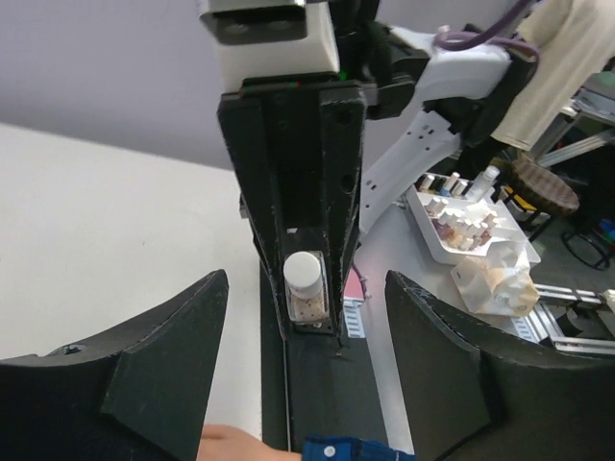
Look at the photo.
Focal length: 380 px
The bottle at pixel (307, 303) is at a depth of 18 cm.
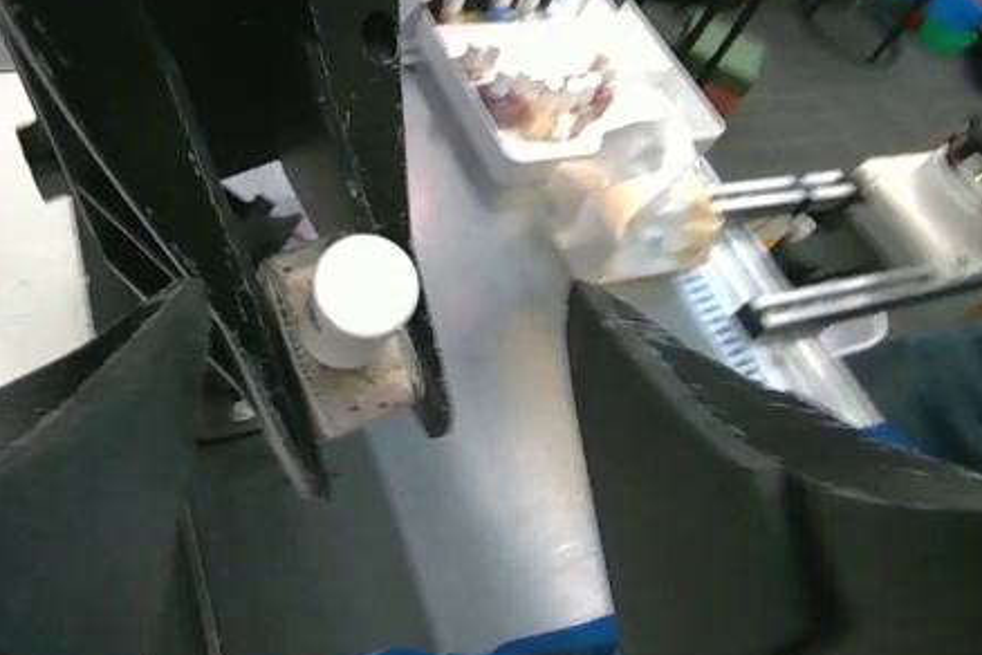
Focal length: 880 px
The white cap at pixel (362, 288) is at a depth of 14 cm.
